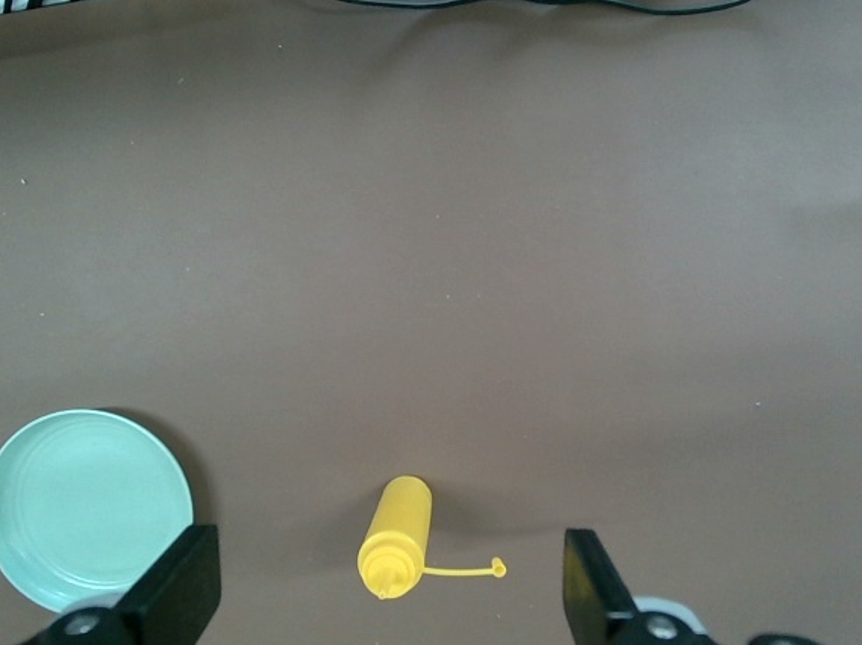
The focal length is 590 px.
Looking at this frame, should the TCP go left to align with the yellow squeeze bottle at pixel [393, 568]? yes
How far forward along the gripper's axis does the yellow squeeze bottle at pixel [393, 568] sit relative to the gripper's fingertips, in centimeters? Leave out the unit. 23.0
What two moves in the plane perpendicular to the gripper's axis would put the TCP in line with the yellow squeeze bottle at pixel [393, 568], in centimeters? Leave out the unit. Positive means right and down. (-1.7, 13.6)
